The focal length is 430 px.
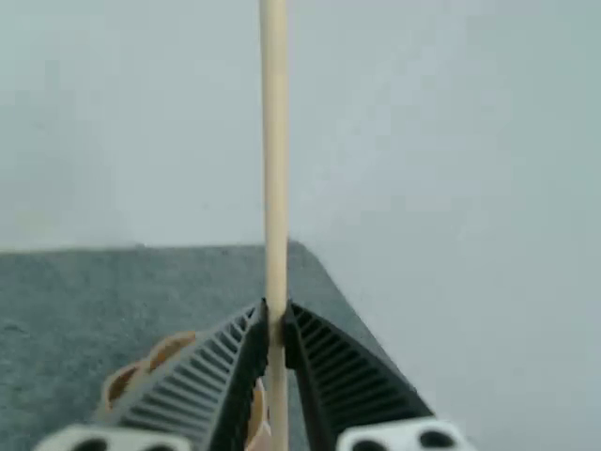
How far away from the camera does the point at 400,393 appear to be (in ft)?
0.284

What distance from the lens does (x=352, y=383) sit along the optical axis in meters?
0.091

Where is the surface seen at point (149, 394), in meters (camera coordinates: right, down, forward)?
(-0.029, 0.035, 0.087)

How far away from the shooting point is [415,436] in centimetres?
7.2

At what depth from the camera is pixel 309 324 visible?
11.4 centimetres

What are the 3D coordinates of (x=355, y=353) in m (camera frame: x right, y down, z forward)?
(0.015, 0.031, 0.100)

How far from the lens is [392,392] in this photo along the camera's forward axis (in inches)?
3.46

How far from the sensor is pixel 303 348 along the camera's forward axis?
0.104m

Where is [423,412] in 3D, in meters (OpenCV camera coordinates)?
(0.025, 0.037, 0.083)

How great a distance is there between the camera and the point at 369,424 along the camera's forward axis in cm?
8.1

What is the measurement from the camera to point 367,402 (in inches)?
3.38

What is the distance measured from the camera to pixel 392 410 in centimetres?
8.3
